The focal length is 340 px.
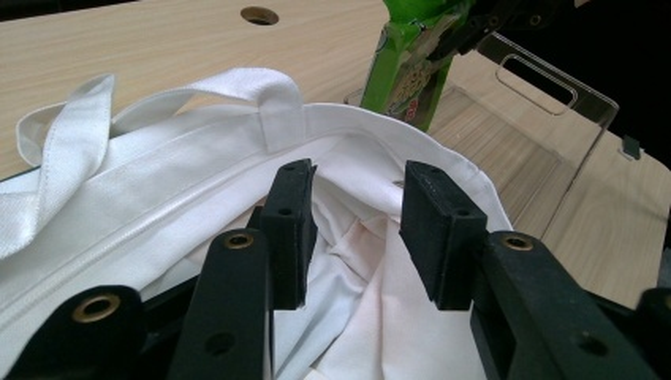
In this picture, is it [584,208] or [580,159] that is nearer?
[584,208]

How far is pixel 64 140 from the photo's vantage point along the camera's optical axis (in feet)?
0.513

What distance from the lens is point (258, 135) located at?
0.628 ft

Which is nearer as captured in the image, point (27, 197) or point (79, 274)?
point (27, 197)

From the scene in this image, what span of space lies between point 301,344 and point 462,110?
33.6cm

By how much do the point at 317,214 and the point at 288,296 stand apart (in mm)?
154

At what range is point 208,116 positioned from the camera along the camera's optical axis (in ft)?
0.616

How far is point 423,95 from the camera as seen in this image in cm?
25.8

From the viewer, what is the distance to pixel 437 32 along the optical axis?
0.215m

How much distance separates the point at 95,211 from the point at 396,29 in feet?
0.601

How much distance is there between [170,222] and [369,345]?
0.431 ft

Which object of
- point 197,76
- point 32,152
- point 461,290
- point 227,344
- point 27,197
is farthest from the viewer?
point 197,76

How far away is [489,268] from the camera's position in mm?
72

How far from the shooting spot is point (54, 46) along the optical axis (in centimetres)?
32.2

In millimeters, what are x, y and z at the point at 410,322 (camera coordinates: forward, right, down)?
(200, 44, 77)

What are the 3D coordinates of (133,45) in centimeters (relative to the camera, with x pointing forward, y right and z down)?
(35.0, -20.7, -14.9)

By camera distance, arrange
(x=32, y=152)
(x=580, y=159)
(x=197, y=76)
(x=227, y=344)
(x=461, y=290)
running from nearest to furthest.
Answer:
(x=227, y=344)
(x=461, y=290)
(x=32, y=152)
(x=197, y=76)
(x=580, y=159)

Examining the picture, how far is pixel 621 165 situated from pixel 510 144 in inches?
6.13

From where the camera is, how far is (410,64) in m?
0.220

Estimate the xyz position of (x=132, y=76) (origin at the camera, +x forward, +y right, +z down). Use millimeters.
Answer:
(321, -191, -107)

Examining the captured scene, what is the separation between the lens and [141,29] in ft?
1.210

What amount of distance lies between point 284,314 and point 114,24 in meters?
0.363

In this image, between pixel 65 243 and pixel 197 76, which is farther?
pixel 197 76
